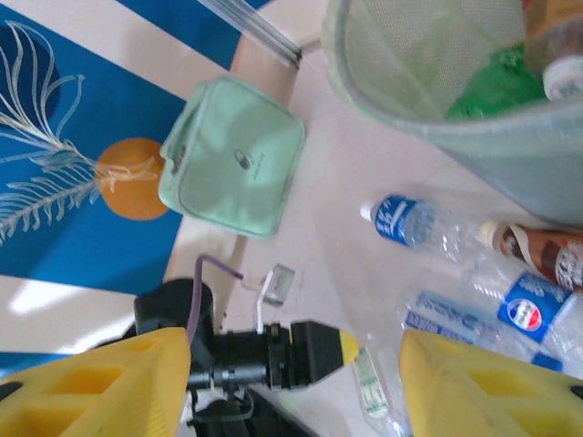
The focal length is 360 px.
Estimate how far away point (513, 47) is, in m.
0.339
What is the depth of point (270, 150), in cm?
67.9
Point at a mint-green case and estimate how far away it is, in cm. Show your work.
Location: (231, 149)
Edges: (208, 220), (254, 88)
Size in pixels = sqrt((254 - 208)^2 + (220 - 88)^2) = 140 px
Physical size ≈ 25.0 cm
Depth = focal length * physical size / size in pixels = 360 * 25.0 / 140 = 64.3 cm
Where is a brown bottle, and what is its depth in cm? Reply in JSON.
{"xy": [553, 50], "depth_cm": 27.8}
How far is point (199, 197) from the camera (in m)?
0.602
